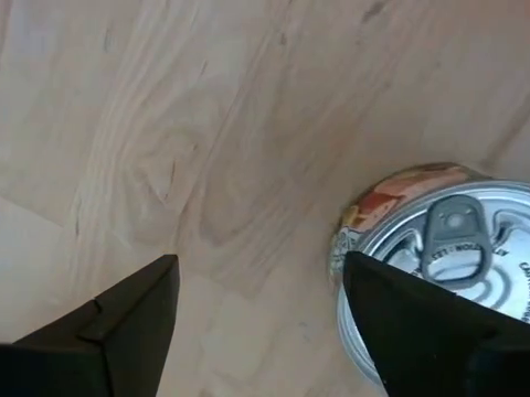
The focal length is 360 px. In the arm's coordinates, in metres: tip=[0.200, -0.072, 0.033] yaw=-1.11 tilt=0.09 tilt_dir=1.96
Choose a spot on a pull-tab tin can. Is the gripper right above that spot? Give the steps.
Pull-tab tin can: pixel (502, 260)
Where the gripper would land: (260, 213)
Gap right in the image ≈ 0.078 m
Gap up in the image ≈ -0.002 m
Image right, in the arm's axes = (cos(yaw), sin(yaw)) = (cos(-1.11), sin(-1.11)) = (0.445, -0.896)
Image up, in the arm's axes = (-sin(yaw), cos(yaw)) = (0.896, 0.445)
Move = gap right * image right + gap up * image up = 0.078 * (0.445, -0.896) + (-0.002) * (0.896, 0.445) = (0.033, -0.071) m
Target = tip + move = (0.200, -0.072) + (0.033, -0.071) = (0.233, -0.143) m
Length of the move = sqrt(0.033^2 + (-0.071)^2) = 0.078 m
Lined up (within 0.02 m)? 0.078 >= 0.02, so no
